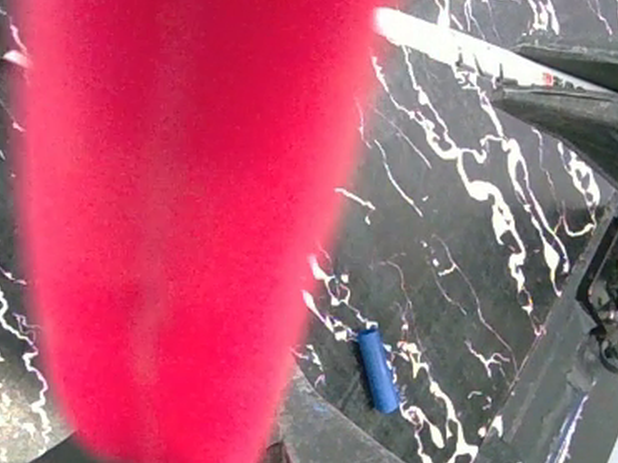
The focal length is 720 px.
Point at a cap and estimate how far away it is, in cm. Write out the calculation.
Position in the image: (375, 368)
Endpoints: (362, 328), (389, 414)
Apparent span = √((389 − 362)² + (414 − 328)²) = 90 px
Real span ≈ 4.7 cm
Distance from the camera = focal length × real span / apparent span = 720 × 4.7 / 90 = 37.6 cm
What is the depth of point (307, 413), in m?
0.096
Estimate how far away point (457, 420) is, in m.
0.408
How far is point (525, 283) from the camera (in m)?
0.461
